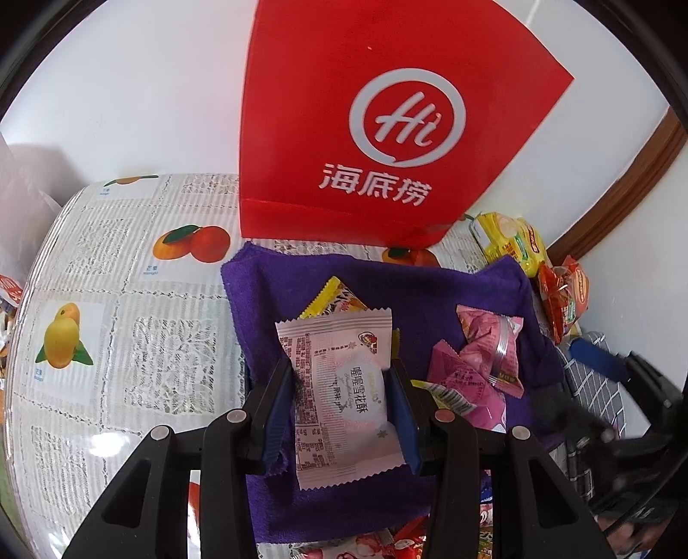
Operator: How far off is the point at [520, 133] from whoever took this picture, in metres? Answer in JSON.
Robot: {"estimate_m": 0.146}
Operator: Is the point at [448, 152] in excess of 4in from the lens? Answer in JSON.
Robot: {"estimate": true}
